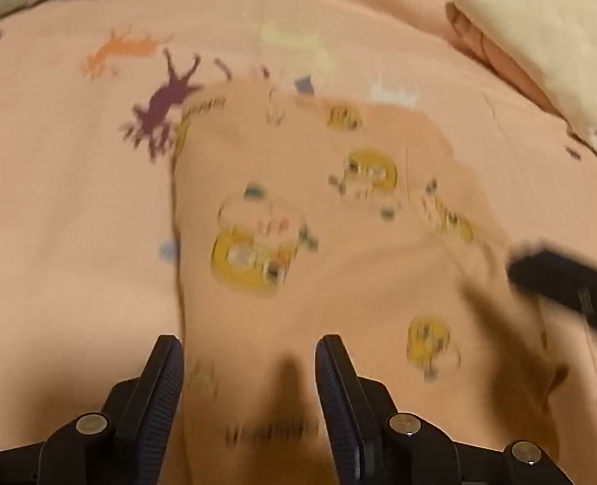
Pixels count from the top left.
- range delta the spot at [37, 24] minus the spot at [302, 122]: 3.8 cm
- the spot at [302, 122] → the spot at [483, 216] length: 12.0 cm
- the spot at [483, 216]-the spot at [557, 23] closer to camera: The spot at [483, 216]
